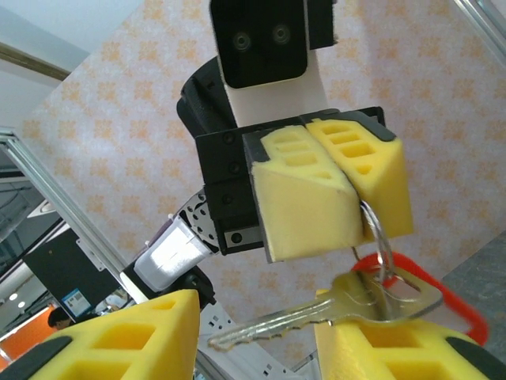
Measured from the camera, the silver key at pixel (x=316, y=318) is 7 centimeters away.
The lateral correction needed for the silver key at pixel (x=316, y=318) is to the right.
